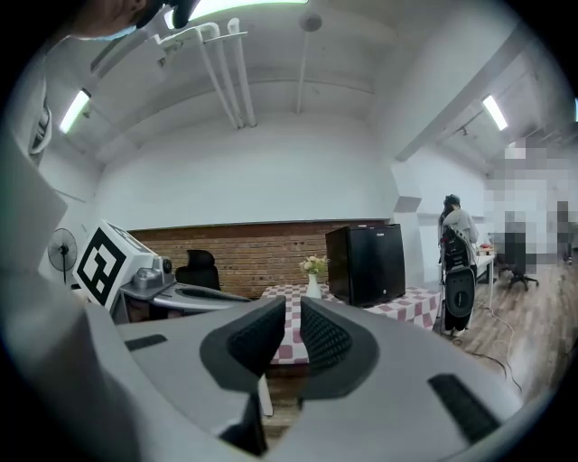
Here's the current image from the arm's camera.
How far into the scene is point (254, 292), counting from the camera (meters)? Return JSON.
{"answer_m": 1.40}
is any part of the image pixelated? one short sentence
Yes, a patch on the right side is pixelated.
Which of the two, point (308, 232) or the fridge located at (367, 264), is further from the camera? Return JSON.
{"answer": "point (308, 232)"}
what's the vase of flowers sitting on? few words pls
A checkered tablecloth
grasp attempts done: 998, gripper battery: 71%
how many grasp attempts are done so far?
998 grasp attempts
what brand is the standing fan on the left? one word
Unknown
